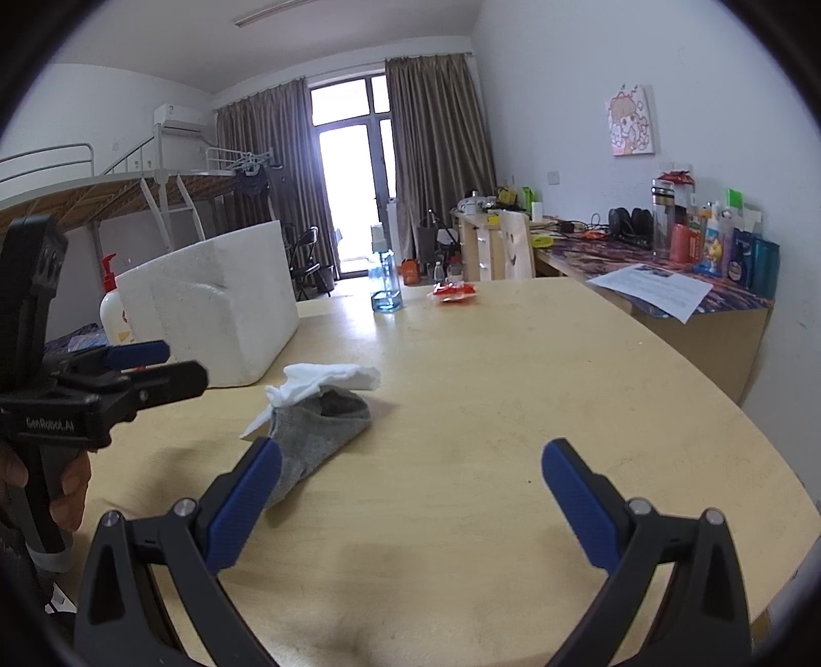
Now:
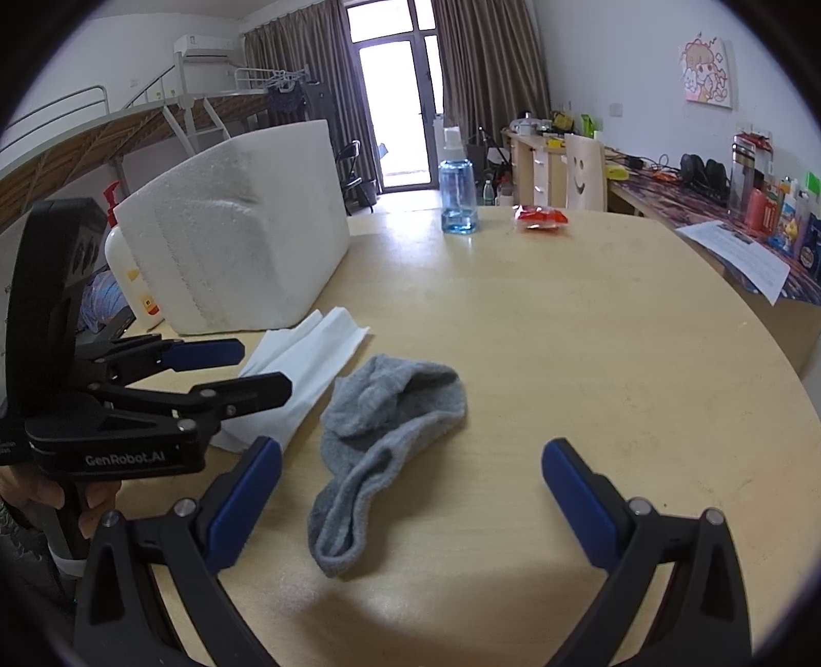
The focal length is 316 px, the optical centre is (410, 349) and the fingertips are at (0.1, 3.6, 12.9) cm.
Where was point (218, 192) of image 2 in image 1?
[200, 277]
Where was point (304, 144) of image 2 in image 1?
[263, 242]
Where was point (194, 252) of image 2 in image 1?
[179, 323]
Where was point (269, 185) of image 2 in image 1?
[237, 275]
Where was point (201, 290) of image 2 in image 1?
[182, 353]
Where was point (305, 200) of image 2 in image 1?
[262, 287]
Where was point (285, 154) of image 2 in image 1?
[249, 251]
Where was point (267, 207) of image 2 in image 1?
[234, 291]
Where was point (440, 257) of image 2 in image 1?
[368, 330]
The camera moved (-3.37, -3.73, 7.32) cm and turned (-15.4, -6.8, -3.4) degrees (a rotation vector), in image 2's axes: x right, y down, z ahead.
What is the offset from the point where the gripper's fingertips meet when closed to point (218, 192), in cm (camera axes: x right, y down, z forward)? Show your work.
Match in image 1: (200, 277)
Lens distortion: too large to triangulate
Depth by eye ≈ 16.8 cm
Right of the camera ≈ -13.4 cm
Down from the camera ≈ -10.9 cm
From the fingertips = (right, down, depth) − fingertips = (-13.4, -10.9, 16.8) − (0.1, 3.6, 12.9) = (-13.5, -14.5, 3.9) cm
Between the fingers? no
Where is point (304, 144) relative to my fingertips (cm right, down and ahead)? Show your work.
Match in image 1: (263, 242)
Lens distortion: too large to triangulate
Depth by eye ≈ 23.0 cm
Right of the camera ≈ -9.7 cm
Down from the camera ≈ -18.7 cm
From the fingertips = (right, down, depth) − fingertips = (-9.7, -18.7, 23.0) − (0.1, 3.6, 12.9) = (-9.8, -22.3, 10.1) cm
Between the fingers? no
